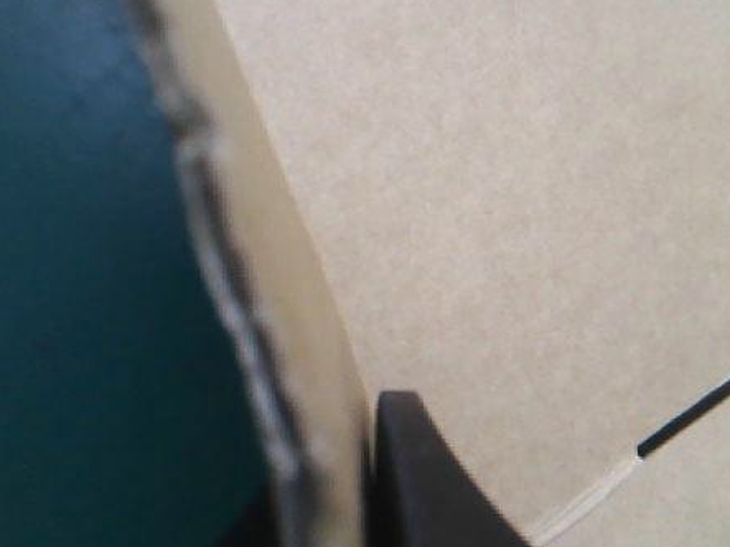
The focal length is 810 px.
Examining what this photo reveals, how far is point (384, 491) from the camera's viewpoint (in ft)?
0.327

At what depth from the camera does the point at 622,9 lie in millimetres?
211

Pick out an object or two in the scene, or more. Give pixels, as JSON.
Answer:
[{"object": "box floor", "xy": [580, 132]}]

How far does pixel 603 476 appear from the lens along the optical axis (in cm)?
22.5

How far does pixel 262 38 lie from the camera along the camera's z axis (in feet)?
0.652

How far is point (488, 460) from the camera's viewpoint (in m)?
0.219

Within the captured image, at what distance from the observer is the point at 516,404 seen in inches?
8.61

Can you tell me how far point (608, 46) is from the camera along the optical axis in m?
0.211

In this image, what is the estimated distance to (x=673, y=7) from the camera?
0.212 metres

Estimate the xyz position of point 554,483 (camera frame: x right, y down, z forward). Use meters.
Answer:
(0.051, 0.056, 0.223)

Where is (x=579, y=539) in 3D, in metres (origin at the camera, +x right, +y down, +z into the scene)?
(0.058, 0.072, 0.226)
